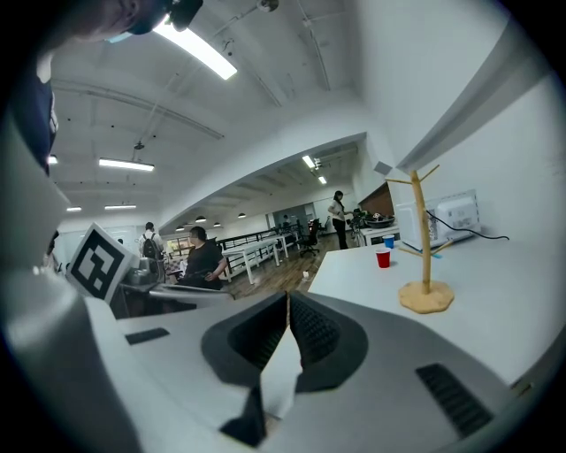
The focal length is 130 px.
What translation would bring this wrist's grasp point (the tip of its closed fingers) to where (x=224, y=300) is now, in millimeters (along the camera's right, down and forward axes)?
(-72, 41, 35)

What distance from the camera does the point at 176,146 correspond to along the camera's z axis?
97.67 inches

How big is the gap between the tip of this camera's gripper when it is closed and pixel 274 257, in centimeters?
438.0

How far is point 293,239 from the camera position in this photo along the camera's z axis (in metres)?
4.948

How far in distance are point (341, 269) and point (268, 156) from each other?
223.1 cm

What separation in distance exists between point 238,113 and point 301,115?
4.306 ft

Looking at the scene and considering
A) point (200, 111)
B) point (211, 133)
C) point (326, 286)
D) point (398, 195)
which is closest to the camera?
point (326, 286)

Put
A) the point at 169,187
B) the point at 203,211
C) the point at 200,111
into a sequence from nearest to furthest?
the point at 200,111, the point at 169,187, the point at 203,211

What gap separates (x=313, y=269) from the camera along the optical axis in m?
2.693

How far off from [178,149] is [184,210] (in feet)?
5.567

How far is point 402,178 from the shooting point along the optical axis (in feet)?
4.454

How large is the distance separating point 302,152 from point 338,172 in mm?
3481

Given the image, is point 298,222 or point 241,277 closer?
point 241,277

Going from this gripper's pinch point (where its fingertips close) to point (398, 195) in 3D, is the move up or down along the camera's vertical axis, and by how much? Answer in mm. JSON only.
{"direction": "up", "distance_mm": 416}

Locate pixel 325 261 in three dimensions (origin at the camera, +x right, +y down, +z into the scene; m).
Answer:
(0.233, 0.238, 0.803)

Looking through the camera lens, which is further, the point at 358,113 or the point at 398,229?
the point at 358,113

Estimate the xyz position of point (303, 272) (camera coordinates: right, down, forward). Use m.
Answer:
(0.293, 0.964, 2.501)

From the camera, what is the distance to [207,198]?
9.960 feet

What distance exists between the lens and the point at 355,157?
3790 mm

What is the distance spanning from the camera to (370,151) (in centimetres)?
170.4

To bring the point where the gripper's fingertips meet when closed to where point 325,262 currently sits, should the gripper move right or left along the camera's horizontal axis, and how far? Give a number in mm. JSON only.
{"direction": "right", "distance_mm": 230}

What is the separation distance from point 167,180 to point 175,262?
10.260 ft

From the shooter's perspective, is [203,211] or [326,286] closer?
[326,286]

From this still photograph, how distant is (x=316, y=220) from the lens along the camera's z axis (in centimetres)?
408.1

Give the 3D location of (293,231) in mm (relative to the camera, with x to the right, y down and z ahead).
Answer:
(162, 287, 4810)

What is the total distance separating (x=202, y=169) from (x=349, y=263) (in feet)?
12.124

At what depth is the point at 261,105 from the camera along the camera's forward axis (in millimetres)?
2103
